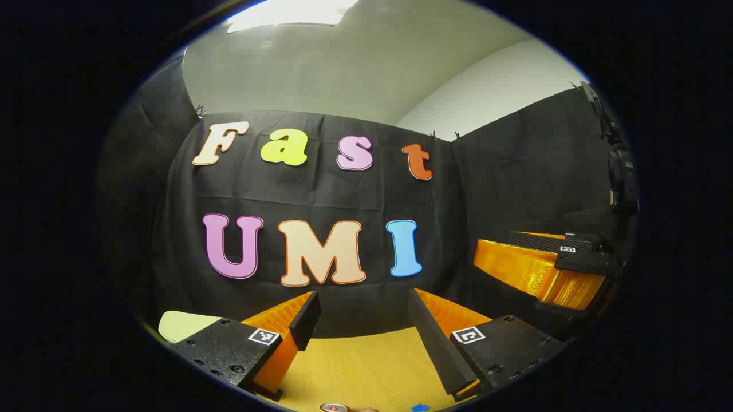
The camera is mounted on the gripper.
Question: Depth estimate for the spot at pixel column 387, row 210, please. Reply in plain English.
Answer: Estimated at 79.1 cm.

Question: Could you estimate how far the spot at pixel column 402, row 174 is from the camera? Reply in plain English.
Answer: Roughly 88.3 cm.

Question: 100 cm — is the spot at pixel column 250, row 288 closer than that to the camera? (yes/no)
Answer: Yes

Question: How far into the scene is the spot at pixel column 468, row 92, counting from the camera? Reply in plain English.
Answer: The camera is 98.4 cm from the spot at pixel column 468, row 92.

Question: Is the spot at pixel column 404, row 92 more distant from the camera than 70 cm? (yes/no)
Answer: Yes

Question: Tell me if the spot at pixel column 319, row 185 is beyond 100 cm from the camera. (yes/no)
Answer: No

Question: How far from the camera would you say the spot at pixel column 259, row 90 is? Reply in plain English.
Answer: Depth: 128.8 cm.

